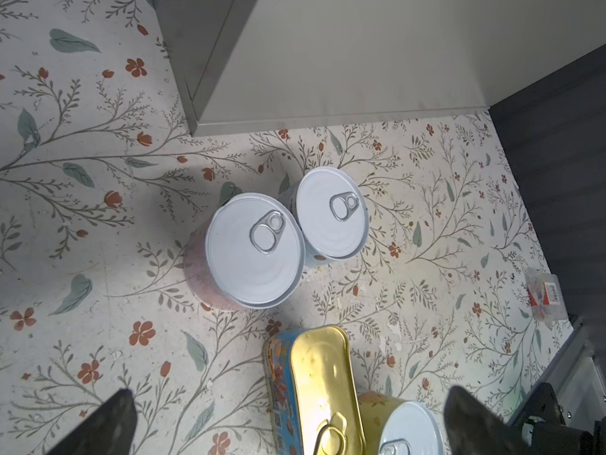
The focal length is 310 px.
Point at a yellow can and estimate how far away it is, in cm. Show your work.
Location: (317, 422)
Opposite edges: (271, 418), (357, 404)
Apparent size = √((357 - 271)² + (418 - 404)²) = 87 px
True size ≈ 6.8 cm
Distance = focal length · true size / apparent size = 310 · 6.8 / 87 = 24.2 cm
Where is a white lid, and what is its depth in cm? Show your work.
Location: (258, 276)
Opposite edges: (255, 193), (255, 307)
Apparent size = 307 - 193 = 114 px
True size ≈ 7.4 cm
Distance = focal length · true size / apparent size = 310 · 7.4 / 114 = 20.1 cm
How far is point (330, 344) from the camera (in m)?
0.241
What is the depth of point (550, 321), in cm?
48.8
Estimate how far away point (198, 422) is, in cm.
22.6
